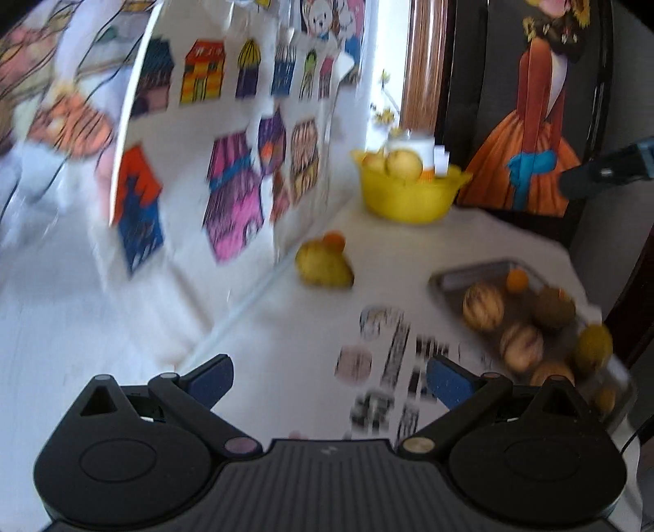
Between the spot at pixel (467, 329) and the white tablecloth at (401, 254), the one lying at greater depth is the white tablecloth at (401, 254).
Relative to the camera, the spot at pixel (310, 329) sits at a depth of 0.308 m.
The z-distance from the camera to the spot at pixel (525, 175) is 0.827 m.
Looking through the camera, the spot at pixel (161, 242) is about 0.188 m away.
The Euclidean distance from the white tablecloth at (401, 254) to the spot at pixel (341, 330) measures 0.181 m.
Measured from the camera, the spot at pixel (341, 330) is 0.312 m away.
